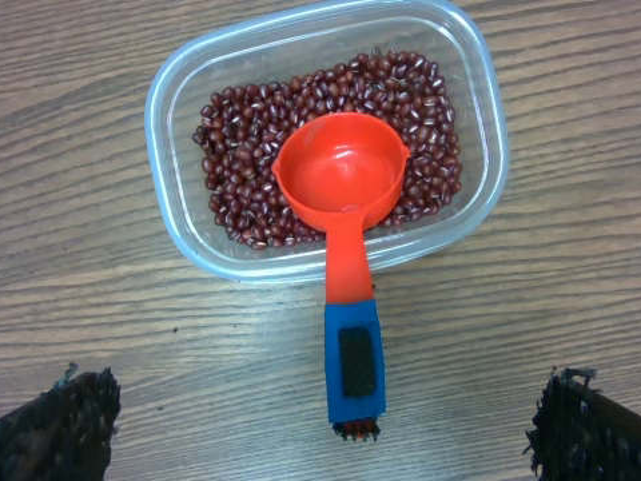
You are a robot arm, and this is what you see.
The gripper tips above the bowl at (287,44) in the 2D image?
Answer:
no
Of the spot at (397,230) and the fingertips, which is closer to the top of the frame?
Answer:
the spot at (397,230)
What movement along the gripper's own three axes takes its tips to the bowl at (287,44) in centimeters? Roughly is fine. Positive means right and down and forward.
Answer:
-2, -7, 15
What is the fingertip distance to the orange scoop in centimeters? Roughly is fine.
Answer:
16
